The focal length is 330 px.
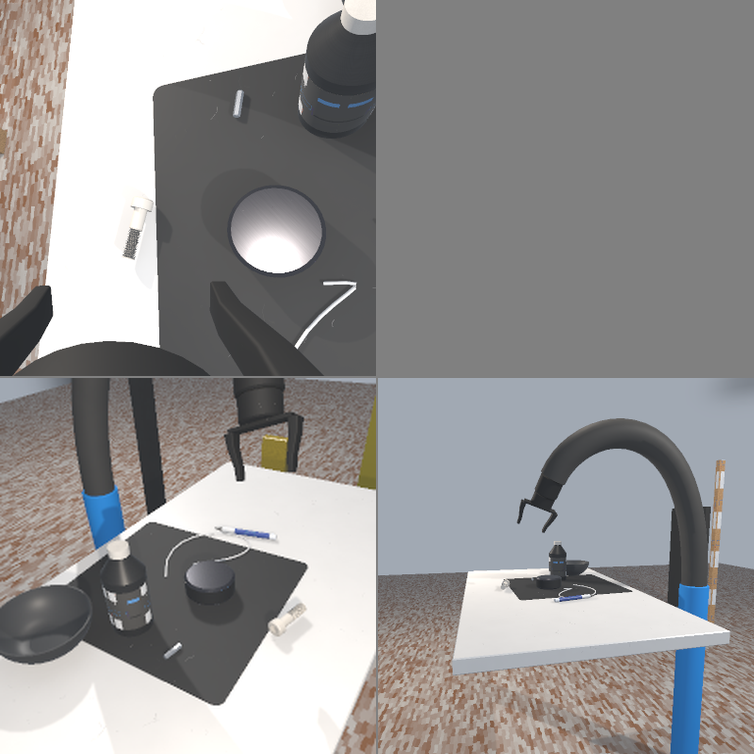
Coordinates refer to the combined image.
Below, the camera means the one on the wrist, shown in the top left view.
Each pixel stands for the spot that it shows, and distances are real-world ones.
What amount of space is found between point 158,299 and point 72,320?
0.110 m

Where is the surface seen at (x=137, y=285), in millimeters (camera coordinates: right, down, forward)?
(-56, 109, 357)

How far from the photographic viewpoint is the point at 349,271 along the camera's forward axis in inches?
12.35

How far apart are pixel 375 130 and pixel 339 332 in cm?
19.3

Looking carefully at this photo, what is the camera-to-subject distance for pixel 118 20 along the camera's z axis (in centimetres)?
45.7

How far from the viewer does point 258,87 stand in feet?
1.248

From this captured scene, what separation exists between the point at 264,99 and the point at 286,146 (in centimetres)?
6.1

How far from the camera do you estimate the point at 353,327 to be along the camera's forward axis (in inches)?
11.89

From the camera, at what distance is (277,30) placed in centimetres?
39.3

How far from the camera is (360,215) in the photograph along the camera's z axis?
1.062 ft

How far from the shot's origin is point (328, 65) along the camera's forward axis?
253 mm

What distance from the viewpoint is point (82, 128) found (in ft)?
1.402

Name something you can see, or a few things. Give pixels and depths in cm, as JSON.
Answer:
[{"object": "bolt", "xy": [136, 224], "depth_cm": 35.3}, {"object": "bottle", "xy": [352, 60], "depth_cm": 24.3}, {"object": "can", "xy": [276, 231], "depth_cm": 30.3}]

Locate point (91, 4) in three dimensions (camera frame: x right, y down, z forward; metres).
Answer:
(-0.143, -0.272, 0.478)
